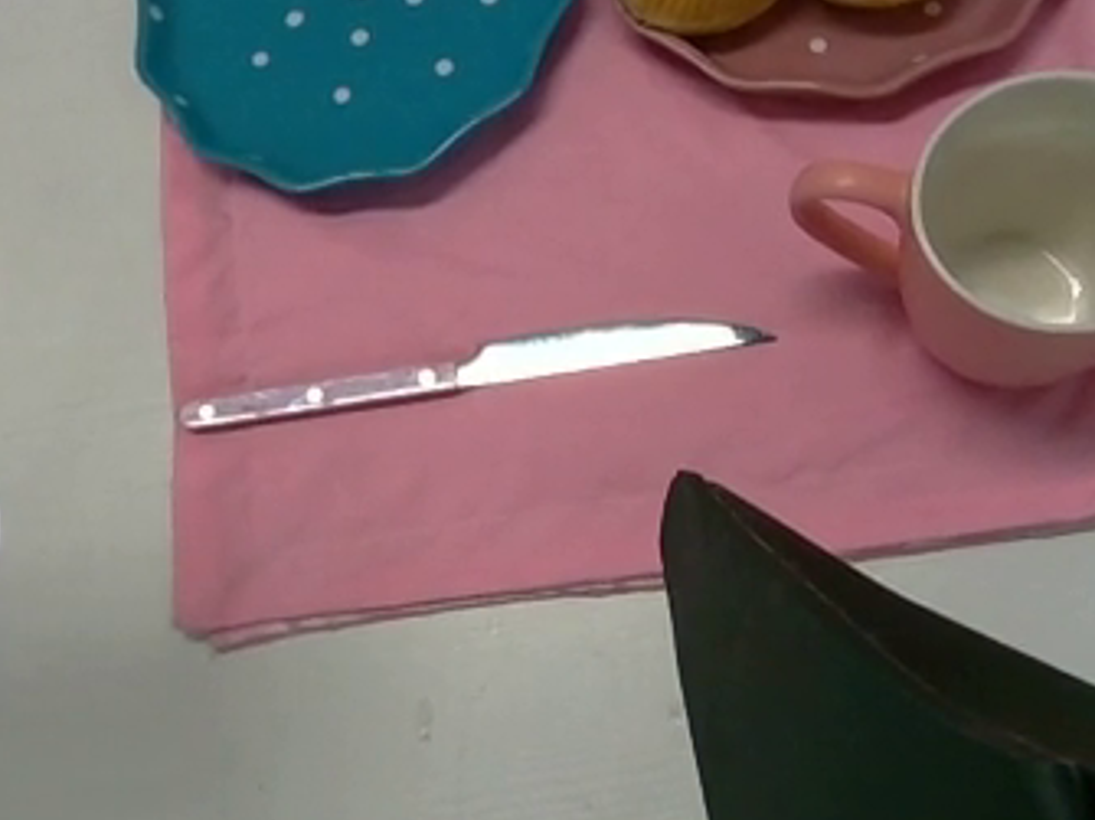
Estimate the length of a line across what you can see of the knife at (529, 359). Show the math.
Actual size ≈ 22.9 cm
Endpoints: (180, 415), (748, 324)
Size in the image = √((748 - 180)² + (415 - 324)²) = 575 px
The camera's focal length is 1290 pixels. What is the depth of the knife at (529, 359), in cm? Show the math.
Depth = focal length × actual size / size in the image = 1290 × 22.9 / 575 = 51.4 cm
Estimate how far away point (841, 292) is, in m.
0.476
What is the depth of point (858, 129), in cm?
49.0
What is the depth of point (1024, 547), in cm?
44.0
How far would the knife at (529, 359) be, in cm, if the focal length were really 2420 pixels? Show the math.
Depth = focal length × actual size / size in the image = 2420 × 22.9 / 575 = 96.4 cm
